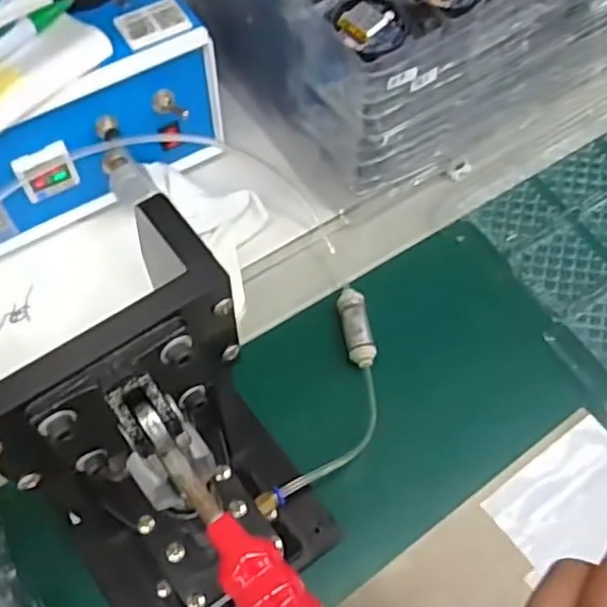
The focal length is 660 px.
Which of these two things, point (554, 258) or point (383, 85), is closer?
point (383, 85)

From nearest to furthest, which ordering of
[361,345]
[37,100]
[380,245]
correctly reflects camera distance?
[37,100], [361,345], [380,245]

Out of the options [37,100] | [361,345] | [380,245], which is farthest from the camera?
[380,245]

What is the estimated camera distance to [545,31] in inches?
17.49

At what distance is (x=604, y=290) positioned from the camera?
47.5 cm

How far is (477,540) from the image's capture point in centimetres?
39.2

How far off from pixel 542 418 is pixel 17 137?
1.239 ft

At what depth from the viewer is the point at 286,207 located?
0.49 m

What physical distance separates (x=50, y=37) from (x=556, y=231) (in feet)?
1.18

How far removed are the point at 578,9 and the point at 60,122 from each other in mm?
333

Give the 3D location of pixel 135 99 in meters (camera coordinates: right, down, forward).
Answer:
(-0.105, -0.124, 0.432)

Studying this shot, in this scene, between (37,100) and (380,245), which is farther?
(380,245)

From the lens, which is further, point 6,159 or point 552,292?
point 552,292

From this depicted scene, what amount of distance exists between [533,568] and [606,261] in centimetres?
23.0

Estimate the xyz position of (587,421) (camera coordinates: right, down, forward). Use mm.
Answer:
(186, 79, 430)

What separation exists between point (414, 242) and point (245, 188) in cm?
12.8

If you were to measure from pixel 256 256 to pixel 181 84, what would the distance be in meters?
0.12

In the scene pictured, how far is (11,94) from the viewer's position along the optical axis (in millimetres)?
379

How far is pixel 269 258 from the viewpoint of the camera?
1.547ft

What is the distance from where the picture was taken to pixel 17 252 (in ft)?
1.53

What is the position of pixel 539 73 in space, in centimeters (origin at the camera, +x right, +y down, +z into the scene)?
(16.1, -15.4, 47.8)

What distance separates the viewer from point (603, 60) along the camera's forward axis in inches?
20.52

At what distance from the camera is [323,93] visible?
429mm
